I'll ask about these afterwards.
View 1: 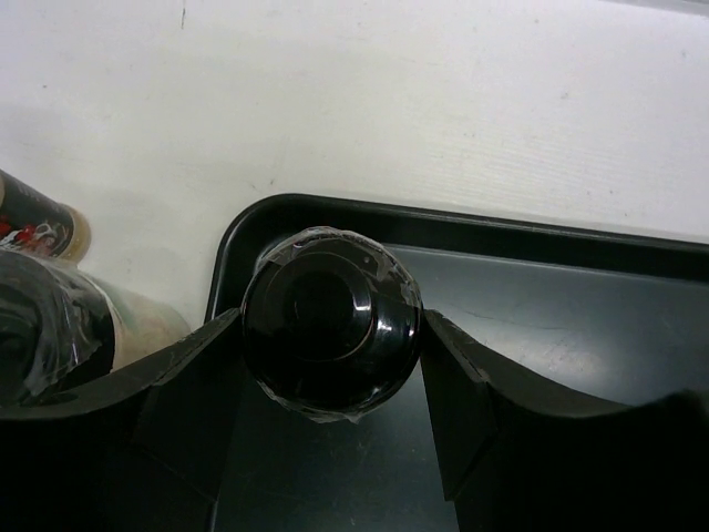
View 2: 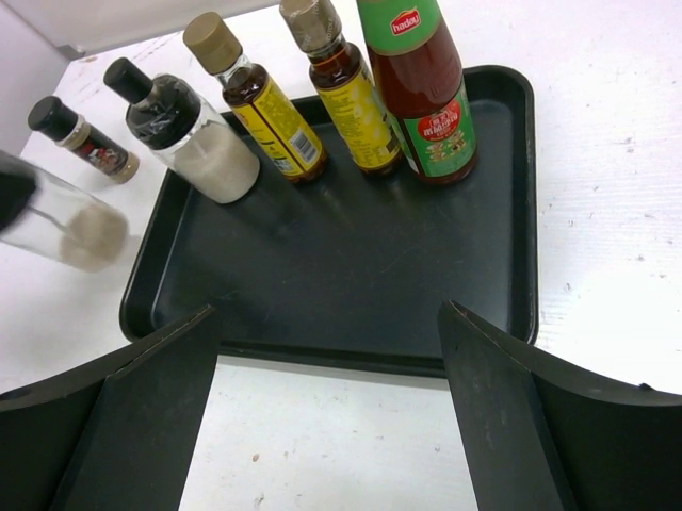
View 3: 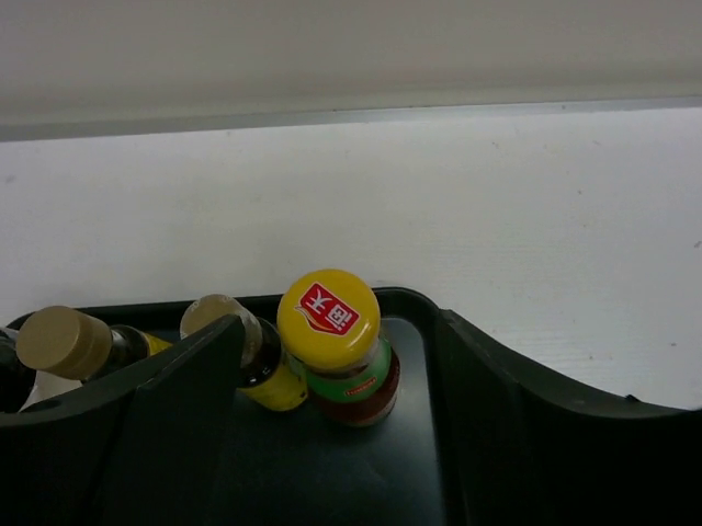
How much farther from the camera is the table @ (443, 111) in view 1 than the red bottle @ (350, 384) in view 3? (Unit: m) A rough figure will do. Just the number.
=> 0.11
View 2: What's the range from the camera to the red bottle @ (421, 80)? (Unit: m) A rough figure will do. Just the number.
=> 0.23
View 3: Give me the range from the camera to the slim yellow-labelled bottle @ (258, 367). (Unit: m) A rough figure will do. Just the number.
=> 0.21
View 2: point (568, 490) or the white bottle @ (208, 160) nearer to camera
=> point (568, 490)
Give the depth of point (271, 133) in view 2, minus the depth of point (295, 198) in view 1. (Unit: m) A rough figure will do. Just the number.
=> 0.09
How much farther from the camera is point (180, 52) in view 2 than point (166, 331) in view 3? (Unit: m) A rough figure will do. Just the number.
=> 0.22
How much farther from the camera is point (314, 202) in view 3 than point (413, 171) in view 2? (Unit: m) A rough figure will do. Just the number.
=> 0.05
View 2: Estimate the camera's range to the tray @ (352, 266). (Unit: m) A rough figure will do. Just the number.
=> 0.33
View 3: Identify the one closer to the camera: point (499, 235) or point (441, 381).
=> point (441, 381)
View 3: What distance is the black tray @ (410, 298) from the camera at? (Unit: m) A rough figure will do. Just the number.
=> 0.31
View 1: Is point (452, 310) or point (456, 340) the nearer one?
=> point (456, 340)
